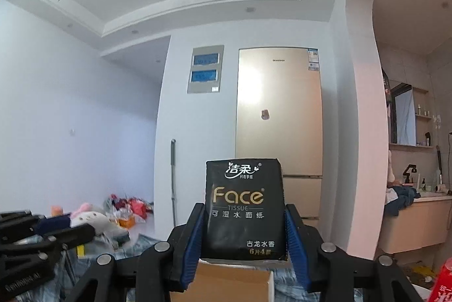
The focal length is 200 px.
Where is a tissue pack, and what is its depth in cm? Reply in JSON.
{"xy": [243, 210], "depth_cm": 10.9}
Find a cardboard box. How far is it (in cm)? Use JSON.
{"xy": [224, 290], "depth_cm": 40.1}
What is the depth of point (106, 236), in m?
0.47
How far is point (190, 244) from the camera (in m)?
0.08
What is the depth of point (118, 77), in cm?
262.6
